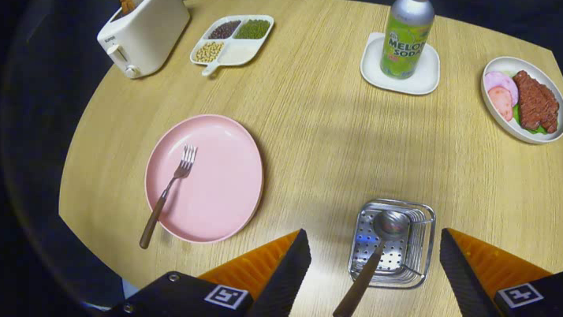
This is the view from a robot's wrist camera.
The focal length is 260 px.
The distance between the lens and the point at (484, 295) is 6.0 cm.
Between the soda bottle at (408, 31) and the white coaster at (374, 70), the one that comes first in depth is the soda bottle.
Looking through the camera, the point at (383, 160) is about 32.9 cm away.
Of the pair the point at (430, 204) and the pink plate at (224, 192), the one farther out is the pink plate at (224, 192).
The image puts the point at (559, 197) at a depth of 22.4 cm.
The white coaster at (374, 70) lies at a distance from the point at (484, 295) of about 40.4 cm.
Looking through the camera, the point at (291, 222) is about 32.8 cm away.
